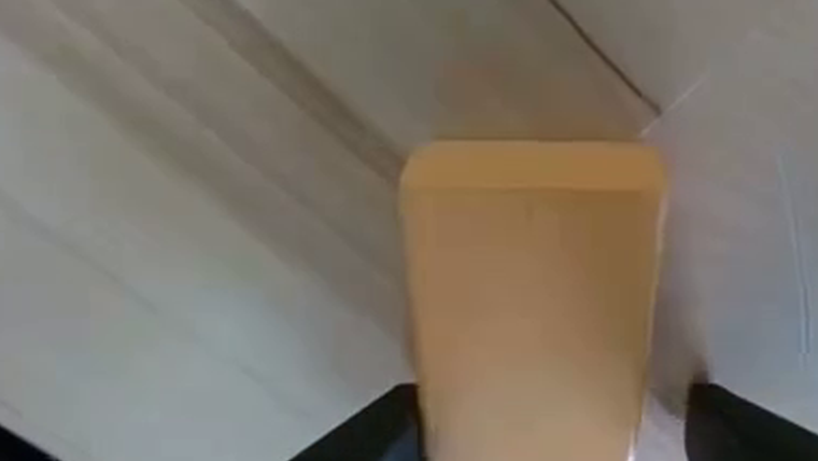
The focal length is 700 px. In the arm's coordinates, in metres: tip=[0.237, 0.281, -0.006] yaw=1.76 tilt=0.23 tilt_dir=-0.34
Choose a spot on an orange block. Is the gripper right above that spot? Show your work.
Orange block: at (532, 347)
Where the gripper would land: (570, 407)
Gap right in the picture ≈ -0.005 m
Gap up in the picture ≈ 0.018 m
Picture right, in the arm's axes = (cos(yaw), sin(yaw)) = (cos(1.76), sin(1.76)) = (-0.188, 0.982)
Picture up, in the arm's axes = (-sin(yaw), cos(yaw)) = (-0.982, -0.188)
Move = gap right × picture right + gap up × picture up = -0.005 × (-0.188, 0.982) + 0.018 × (-0.982, -0.188) = (-0.017, -0.008) m
New position = tip + move = (0.237, 0.281) + (-0.017, -0.008) = (0.220, 0.273) m
Length of the move = √((-0.017)² + (-0.008)²) = 0.019 m
Lined up (within 0.02 m)? 0.019 < 0.02, so yes
